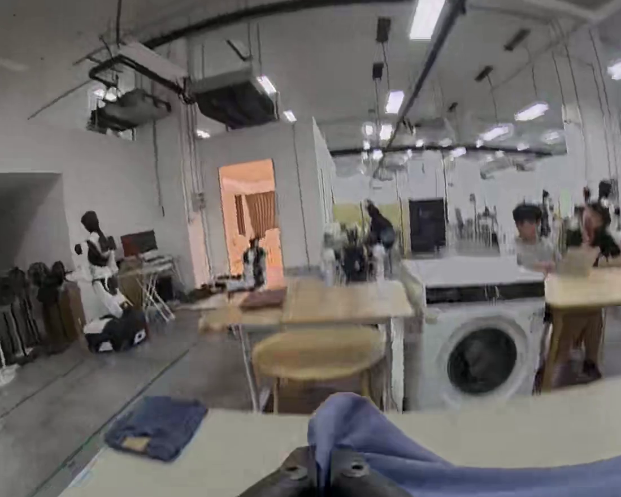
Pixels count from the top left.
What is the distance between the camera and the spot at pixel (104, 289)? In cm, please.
301.8
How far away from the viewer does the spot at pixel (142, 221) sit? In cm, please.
529.7
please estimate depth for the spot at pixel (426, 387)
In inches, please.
50.0
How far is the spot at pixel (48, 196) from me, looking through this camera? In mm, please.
3698
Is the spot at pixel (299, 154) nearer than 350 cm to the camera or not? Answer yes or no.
No
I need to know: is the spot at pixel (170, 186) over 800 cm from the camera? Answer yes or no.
No
